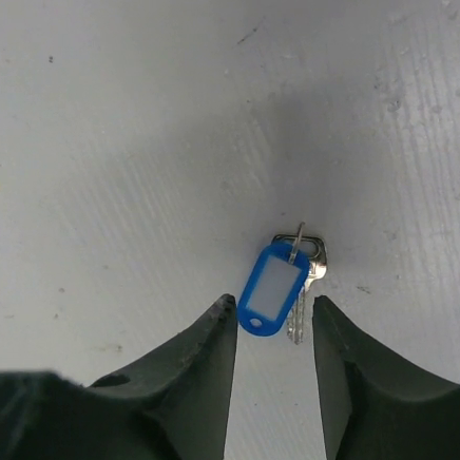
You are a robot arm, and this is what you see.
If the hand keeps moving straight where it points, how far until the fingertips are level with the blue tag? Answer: 0.9 inches.
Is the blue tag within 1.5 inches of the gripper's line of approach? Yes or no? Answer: Yes.
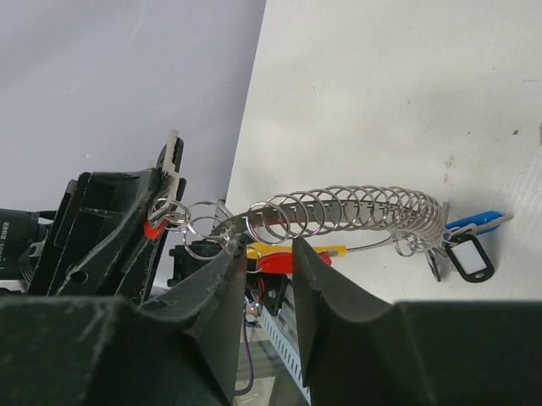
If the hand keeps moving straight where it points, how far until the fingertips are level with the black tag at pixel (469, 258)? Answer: 1.5 inches.
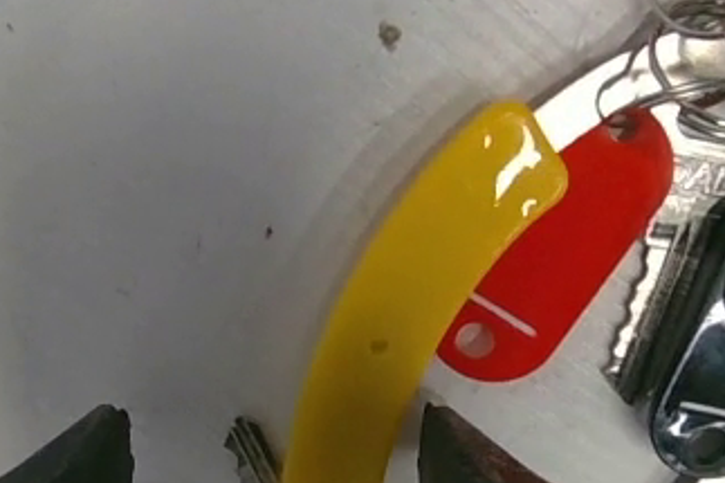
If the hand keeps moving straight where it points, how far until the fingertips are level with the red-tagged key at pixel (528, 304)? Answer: 0.3 inches.
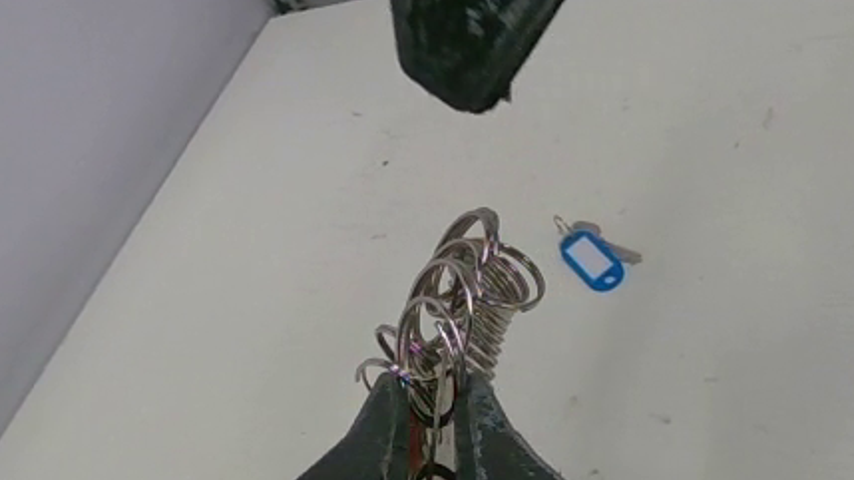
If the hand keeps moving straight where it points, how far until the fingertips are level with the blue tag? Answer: 9.1 inches.
